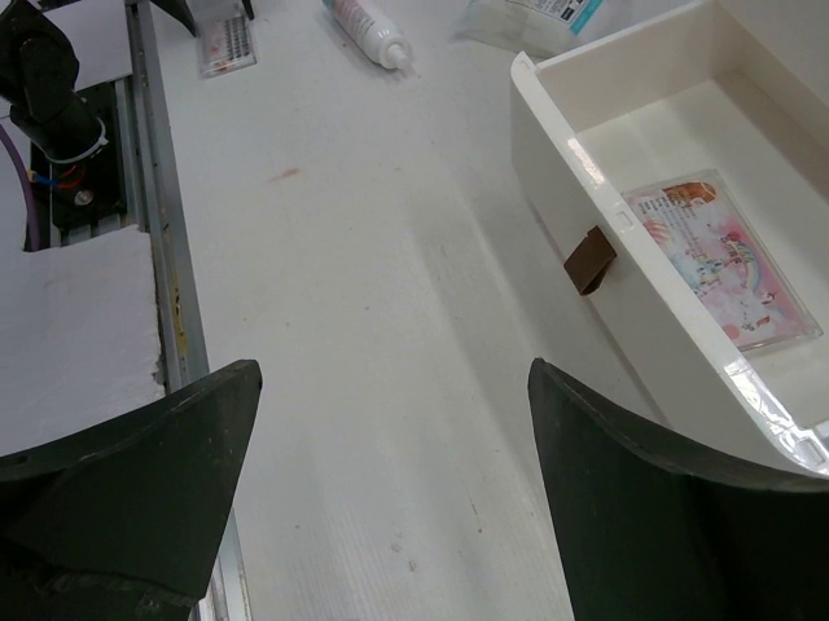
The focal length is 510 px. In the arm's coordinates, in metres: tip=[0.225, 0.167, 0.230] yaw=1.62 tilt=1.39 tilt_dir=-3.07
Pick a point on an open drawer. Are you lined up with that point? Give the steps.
Open drawer: at (609, 142)
Spot straight below the gripper: (437, 497)
Error right in the image ≈ 0.127 m
Error up in the image ≈ 0.219 m
Image right, in the arm's axes = (cos(yaw), sin(yaw)) = (cos(1.62), sin(1.62)) = (-0.049, 0.999)
Image up, in the arm's axes = (-sin(yaw), cos(yaw)) = (-0.999, -0.049)
Move = error right × image right + error up × image up = 0.127 × (-0.049, 0.999) + 0.219 × (-0.999, -0.049) = (-0.225, 0.116) m
New position = tip + move = (0.225, 0.167) + (-0.225, 0.116) = (0.000, 0.283) m
Distance to move = √((-0.225)² + 0.116²) = 0.253 m
Lined up (within 0.02 m)? 0.253 ≥ 0.02, so no
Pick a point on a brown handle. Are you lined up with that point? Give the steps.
Brown handle: at (590, 259)
Spot straight below the gripper: (437, 497)
Error right in the image ≈ 0.089 m
Error up in the image ≈ 0.099 m
Image right, in the arm's axes = (cos(yaw), sin(yaw)) = (cos(1.62), sin(1.62)) = (-0.049, 0.999)
Image up, in the arm's axes = (-sin(yaw), cos(yaw)) = (-0.999, -0.049)
Move = error right × image right + error up × image up = 0.089 × (-0.049, 0.999) + 0.099 × (-0.999, -0.049) = (-0.103, 0.084) m
New position = tip + move = (0.225, 0.167) + (-0.103, 0.084) = (0.122, 0.251) m
Distance to move = √((-0.103)² + 0.084²) = 0.133 m
Lined up (within 0.02 m)? 0.133 ≥ 0.02, so no
